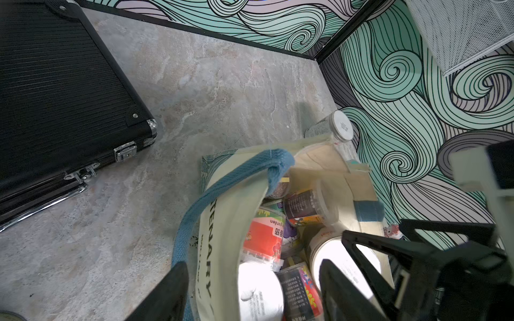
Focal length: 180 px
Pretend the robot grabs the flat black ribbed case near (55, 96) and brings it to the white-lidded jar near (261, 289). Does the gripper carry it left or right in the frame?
right

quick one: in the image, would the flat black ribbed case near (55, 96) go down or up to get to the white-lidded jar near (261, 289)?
down

